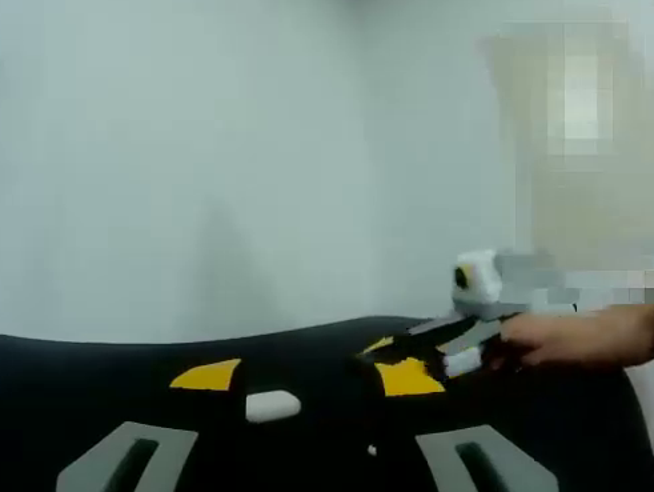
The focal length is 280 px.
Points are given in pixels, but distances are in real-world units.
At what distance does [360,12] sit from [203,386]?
1.511 meters

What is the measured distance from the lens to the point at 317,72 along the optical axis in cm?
80.0

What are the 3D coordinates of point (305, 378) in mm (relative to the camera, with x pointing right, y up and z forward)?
(-27, -180, 355)

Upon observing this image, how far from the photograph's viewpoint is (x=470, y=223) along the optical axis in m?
0.767

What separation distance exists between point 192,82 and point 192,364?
587 mm

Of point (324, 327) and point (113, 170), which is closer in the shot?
point (113, 170)

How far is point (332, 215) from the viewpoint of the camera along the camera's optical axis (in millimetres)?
811

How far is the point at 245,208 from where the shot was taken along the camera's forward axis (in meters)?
0.615

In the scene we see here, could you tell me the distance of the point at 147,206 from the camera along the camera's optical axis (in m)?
0.457

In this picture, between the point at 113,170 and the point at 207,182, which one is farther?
the point at 207,182

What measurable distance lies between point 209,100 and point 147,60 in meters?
0.190

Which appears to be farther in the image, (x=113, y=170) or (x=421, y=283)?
(x=421, y=283)

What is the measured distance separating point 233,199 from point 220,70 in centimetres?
33.8

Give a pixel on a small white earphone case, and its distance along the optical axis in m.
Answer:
(273, 406), 0.236 m

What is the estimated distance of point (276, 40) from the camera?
68.6 centimetres

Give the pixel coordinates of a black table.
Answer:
(33, 388)

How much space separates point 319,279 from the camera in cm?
76.6

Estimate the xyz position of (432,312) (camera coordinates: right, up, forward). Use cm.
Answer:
(33.7, -21.3, 84.1)

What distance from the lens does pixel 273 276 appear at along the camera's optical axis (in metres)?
0.663
